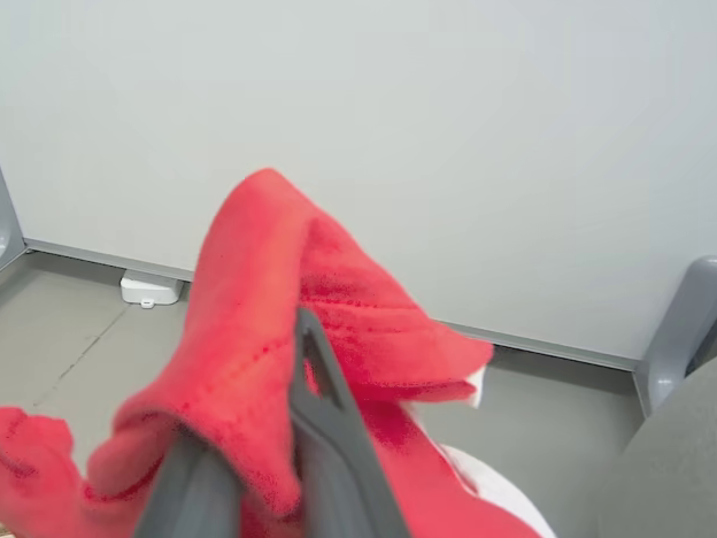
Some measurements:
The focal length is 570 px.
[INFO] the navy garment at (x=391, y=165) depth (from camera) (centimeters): not found
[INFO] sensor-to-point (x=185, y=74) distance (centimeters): 64.3
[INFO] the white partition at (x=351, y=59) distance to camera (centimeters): 60.1
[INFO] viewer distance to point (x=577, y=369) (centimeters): 83.5
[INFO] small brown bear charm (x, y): no small brown bear charm in view
